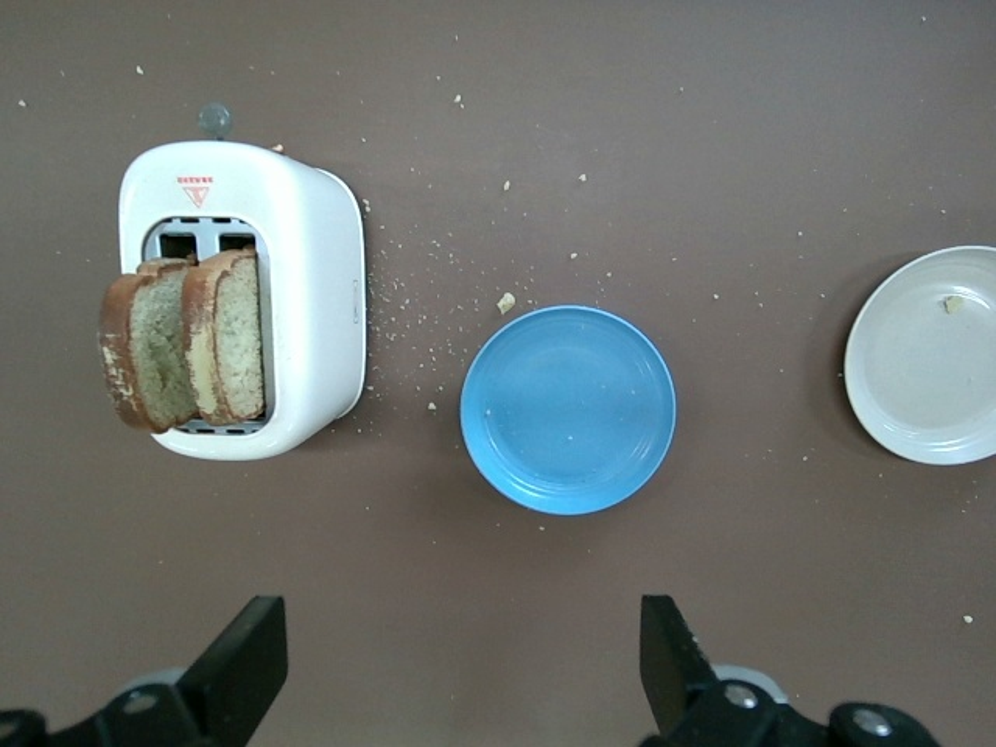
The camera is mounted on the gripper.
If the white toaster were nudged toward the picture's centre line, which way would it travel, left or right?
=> Right
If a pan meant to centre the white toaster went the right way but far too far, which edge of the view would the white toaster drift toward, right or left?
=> Right
